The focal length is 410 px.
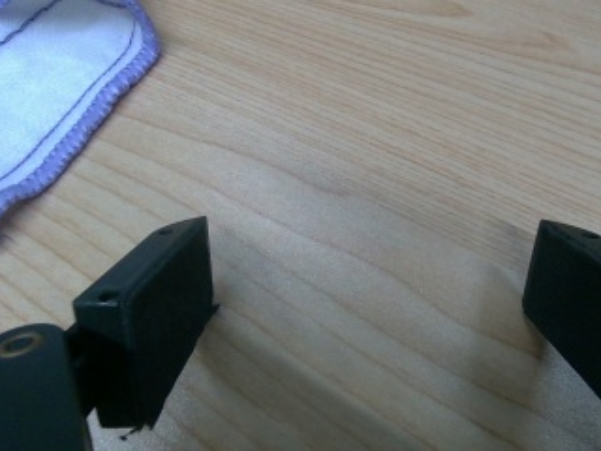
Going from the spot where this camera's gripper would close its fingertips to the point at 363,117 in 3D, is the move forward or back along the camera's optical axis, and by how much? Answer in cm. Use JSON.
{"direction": "forward", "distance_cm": 1.8}

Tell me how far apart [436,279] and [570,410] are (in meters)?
0.041

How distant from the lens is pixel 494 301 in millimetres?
100

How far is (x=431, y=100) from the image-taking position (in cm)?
13.1

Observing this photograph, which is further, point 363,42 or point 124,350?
point 363,42

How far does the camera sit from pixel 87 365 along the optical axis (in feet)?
0.205

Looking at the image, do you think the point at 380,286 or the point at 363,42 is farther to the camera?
the point at 363,42

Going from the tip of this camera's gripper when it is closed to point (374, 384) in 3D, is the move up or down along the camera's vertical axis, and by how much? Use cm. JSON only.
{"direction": "down", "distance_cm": 3.0}

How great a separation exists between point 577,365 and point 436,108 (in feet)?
0.284

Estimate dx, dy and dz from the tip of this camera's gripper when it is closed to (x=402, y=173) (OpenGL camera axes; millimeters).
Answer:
(14, 22, -7)

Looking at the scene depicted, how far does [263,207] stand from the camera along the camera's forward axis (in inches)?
4.58

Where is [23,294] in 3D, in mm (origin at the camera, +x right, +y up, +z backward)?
(-71, -18, -109)

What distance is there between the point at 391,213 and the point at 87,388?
8.1 centimetres

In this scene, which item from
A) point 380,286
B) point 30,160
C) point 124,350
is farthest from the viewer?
point 30,160

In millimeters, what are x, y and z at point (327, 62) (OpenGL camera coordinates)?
(10, 57, -142)

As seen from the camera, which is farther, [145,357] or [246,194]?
[246,194]

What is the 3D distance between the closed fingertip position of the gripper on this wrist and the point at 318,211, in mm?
16

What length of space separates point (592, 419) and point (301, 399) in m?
0.065

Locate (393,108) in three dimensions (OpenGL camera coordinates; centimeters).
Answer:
(3.0, 3.8, -13.1)

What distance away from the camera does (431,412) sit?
3.51 inches

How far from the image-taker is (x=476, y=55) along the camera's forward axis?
0.140m

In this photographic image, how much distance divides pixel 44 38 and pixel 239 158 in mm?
93

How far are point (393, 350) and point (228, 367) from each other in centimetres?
3.9

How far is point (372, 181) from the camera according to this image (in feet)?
0.388

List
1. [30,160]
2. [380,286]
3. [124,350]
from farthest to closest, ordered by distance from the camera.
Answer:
1. [30,160]
2. [380,286]
3. [124,350]

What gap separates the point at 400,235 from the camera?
0.110 meters

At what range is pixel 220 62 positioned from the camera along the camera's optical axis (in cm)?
14.4
